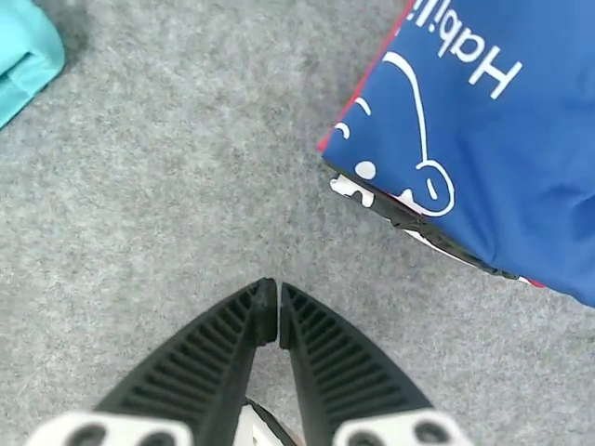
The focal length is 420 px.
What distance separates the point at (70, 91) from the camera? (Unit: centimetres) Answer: 23.6 centimetres.
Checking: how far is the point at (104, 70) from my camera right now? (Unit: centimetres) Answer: 23.5 centimetres.
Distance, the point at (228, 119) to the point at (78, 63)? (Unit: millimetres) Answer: 86 millimetres.
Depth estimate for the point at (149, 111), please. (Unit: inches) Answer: 9.4 inches.
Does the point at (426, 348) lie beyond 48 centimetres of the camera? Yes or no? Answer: No.
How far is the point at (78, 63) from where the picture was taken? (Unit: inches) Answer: 9.2 inches.
